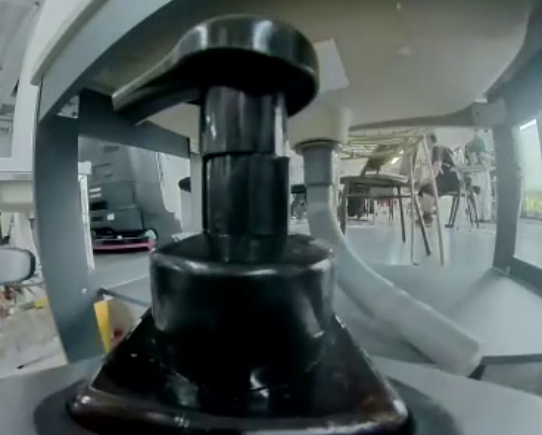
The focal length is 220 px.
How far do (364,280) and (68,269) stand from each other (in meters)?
0.37

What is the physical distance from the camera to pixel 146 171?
1392mm

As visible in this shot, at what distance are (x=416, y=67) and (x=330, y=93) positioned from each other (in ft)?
0.28

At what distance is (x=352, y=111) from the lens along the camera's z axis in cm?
25.5

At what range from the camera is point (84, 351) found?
9.02 inches

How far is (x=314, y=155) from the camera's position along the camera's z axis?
0.26 meters

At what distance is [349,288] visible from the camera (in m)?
0.21

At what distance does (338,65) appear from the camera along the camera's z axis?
0.590ft

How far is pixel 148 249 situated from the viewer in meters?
1.26

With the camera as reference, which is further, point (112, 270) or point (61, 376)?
point (112, 270)

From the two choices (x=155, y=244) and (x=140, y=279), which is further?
(x=155, y=244)

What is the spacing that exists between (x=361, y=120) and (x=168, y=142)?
14.57 inches

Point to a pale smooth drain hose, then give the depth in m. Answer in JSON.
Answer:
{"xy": [392, 297], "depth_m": 0.178}

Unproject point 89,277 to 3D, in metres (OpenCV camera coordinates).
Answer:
(-0.270, 0.086, 0.258)

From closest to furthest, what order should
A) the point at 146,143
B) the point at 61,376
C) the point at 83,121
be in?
the point at 61,376, the point at 83,121, the point at 146,143

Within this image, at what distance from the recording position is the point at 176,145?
457mm

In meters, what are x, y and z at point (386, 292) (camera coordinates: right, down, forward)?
(0.104, 0.064, 0.183)

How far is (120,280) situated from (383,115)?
46.2cm

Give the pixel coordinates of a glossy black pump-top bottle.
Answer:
[245,254]
